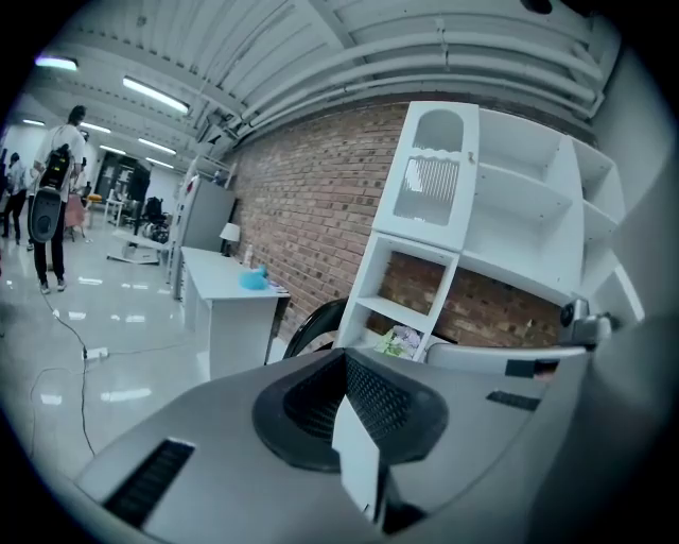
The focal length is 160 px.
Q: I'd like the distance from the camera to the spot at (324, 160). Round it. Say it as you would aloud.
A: one hundred twelve centimetres
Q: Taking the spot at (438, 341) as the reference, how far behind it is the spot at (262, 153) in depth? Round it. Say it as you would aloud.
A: one hundred eight centimetres
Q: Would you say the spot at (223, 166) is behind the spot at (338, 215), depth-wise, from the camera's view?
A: yes
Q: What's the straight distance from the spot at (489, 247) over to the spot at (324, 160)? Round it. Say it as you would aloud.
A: one hundred twenty-three centimetres
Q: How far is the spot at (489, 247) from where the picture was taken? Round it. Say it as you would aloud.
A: fifty-three centimetres
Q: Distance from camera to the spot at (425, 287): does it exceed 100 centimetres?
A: no
